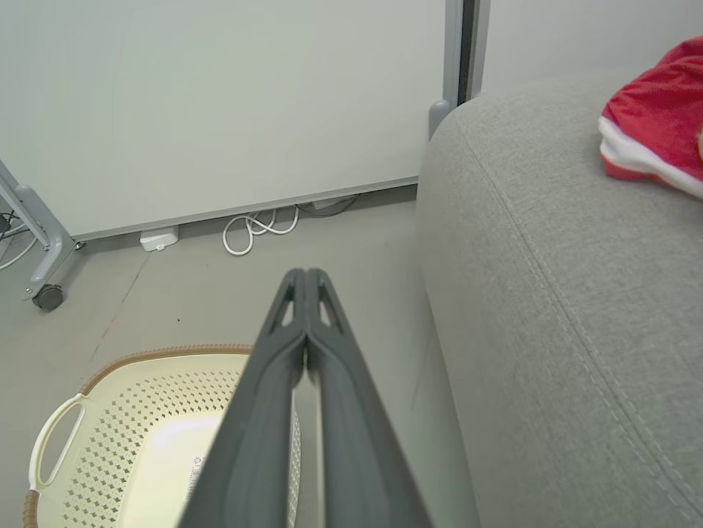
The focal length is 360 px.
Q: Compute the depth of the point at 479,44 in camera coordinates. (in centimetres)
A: Roughly 66.8 centimetres.
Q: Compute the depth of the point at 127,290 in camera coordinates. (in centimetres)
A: Roughly 79.7 centimetres.
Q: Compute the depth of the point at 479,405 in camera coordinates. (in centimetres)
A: Roughly 30.8 centimetres.
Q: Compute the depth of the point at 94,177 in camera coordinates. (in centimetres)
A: Roughly 75.7 centimetres.
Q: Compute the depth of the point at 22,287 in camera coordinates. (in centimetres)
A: Roughly 85.3 centimetres.
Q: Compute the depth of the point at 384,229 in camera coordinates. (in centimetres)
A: Roughly 84.8 centimetres.
